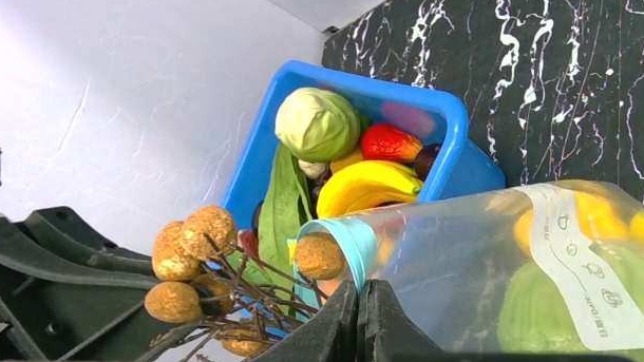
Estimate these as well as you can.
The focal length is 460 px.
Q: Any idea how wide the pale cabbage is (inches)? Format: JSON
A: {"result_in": 4.0}
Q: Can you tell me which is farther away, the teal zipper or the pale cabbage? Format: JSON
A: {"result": "pale cabbage"}
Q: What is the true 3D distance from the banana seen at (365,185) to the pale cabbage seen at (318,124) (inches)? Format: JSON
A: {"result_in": 3.5}
